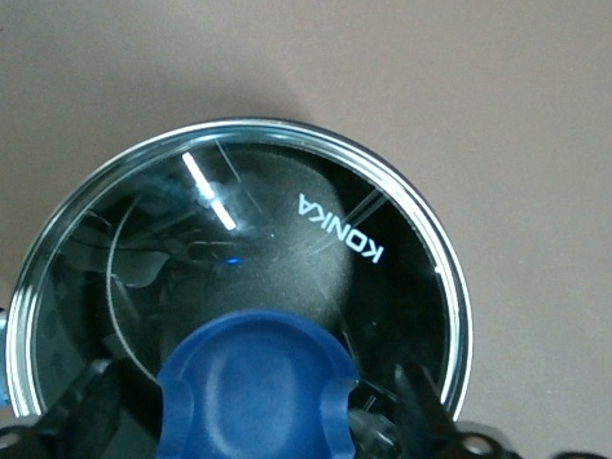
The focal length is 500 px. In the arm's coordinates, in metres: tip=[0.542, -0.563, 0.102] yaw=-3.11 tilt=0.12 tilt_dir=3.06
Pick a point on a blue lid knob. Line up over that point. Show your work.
Blue lid knob: pixel (259, 407)
Spot straight below the gripper: (258, 394)
Gap right in the picture ≈ -0.001 m
Gap up in the picture ≈ 0.007 m (measured parallel to the ground, though from here the point appears below the landing spot)
Picture right, in the arm's axes = (cos(yaw), sin(yaw)) = (cos(-3.11), sin(-3.11)) = (-1.000, -0.032)
Picture up, in the arm's axes = (-sin(yaw), cos(yaw)) = (0.032, -1.000)
Move = gap right · picture right + gap up · picture up = -0.001 · (-1.000, -0.032) + 0.007 · (0.032, -1.000) = (0.001, -0.007) m
Goal = tip + move = (0.542, -0.563) + (0.001, -0.007) = (0.543, -0.570) m
Distance to move = √(0.001² + (-0.007)²) = 0.007 m
Lined up before moving (within 0.02 m)? 0.007 < 0.02, so yes
